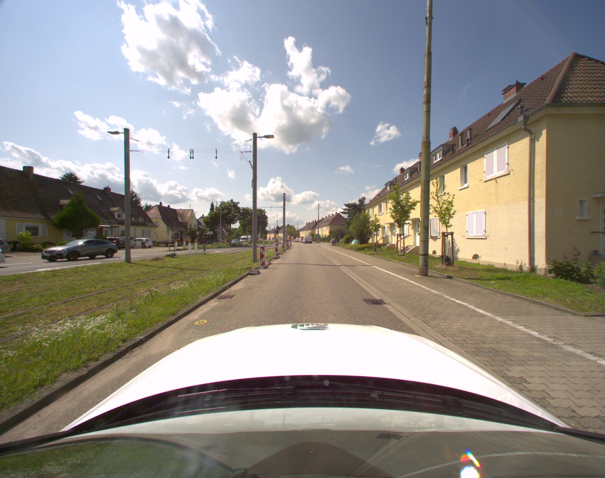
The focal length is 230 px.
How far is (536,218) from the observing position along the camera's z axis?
914 centimetres

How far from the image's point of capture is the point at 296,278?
8.63 m

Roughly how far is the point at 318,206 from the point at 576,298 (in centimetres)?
6295

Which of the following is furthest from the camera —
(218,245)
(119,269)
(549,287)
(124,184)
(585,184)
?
(218,245)

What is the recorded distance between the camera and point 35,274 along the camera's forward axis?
9.80 m

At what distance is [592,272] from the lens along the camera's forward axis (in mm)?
6543

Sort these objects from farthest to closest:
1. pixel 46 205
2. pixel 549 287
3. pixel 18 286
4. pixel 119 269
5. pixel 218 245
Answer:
pixel 218 245
pixel 46 205
pixel 119 269
pixel 18 286
pixel 549 287

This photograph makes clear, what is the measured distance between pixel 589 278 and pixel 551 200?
446 centimetres

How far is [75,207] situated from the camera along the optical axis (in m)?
27.4

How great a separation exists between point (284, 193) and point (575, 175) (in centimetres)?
3693

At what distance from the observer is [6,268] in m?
12.1

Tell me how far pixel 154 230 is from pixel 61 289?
44408 mm

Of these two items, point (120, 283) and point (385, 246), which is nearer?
point (120, 283)

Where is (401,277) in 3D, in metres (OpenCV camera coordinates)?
(3.49, 1.46, 8.34)

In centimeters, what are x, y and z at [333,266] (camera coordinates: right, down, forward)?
(139, 152, 1190)

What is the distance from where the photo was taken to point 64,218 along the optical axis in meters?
26.6

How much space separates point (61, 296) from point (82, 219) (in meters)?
29.3

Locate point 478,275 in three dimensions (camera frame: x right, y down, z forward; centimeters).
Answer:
(658, 142, 866)

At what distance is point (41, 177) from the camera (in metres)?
30.0

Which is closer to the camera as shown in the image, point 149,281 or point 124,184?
point 149,281

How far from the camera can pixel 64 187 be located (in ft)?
105

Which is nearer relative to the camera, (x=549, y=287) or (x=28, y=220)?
(x=549, y=287)

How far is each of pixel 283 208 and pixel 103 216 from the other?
28.0 meters
